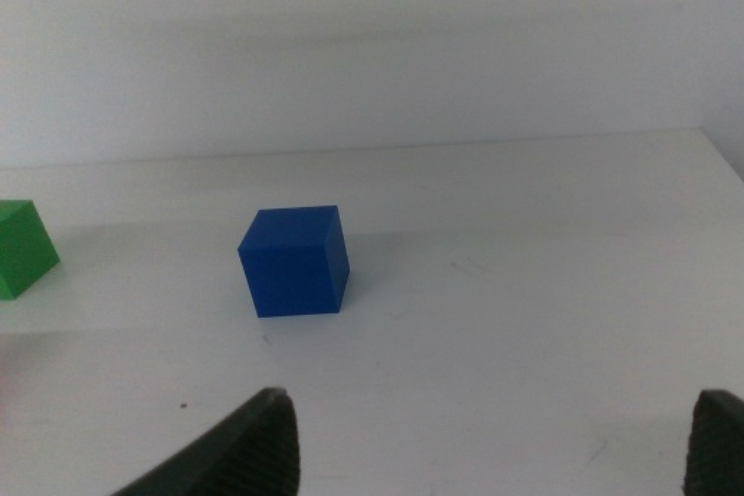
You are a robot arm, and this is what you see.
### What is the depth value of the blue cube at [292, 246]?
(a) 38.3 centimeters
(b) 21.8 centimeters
(a)

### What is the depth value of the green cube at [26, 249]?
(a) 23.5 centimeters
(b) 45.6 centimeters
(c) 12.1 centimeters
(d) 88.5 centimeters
(b)

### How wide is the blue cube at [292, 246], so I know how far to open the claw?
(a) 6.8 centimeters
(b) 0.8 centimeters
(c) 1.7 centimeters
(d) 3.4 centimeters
(a)

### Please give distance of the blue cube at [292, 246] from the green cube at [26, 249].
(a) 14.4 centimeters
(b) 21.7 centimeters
(b)

